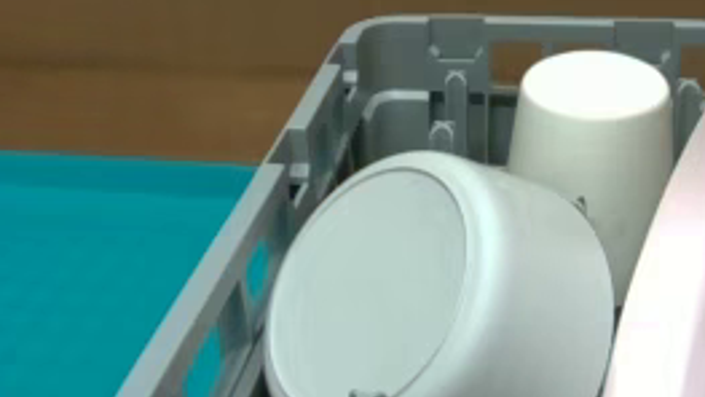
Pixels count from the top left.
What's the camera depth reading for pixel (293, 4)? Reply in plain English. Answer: I'd say 62.9 cm.
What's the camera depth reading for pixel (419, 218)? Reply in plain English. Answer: I'd say 26.5 cm.
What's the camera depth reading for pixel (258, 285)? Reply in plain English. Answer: I'd say 33.3 cm.
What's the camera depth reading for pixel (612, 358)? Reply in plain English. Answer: I'd say 27.6 cm.
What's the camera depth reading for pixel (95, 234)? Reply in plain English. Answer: I'd say 48.0 cm.
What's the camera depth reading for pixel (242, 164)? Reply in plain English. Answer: I'd say 49.7 cm.
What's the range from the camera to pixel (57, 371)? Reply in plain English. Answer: Roughly 38.8 cm from the viewpoint.
